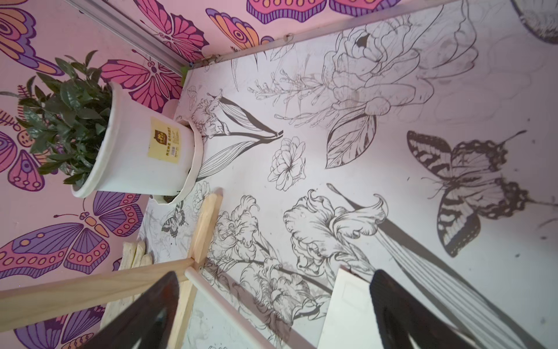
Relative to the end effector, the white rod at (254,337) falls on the left.
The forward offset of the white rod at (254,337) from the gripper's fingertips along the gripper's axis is 1.8 inches.
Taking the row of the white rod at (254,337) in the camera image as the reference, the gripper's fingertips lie above it.
